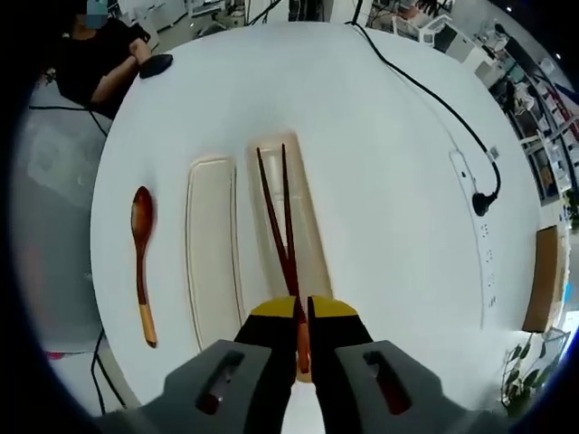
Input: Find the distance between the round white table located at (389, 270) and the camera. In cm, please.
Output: About 17.2 cm.
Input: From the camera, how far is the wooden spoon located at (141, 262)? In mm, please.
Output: Roughly 152 mm from the viewpoint.
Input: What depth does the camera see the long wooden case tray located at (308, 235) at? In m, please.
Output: The long wooden case tray located at (308, 235) sits about 0.173 m away.
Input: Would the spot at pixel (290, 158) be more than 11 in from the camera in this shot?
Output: no
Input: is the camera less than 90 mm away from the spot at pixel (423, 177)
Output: no
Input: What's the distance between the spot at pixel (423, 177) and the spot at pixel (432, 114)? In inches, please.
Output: About 5.9 in.
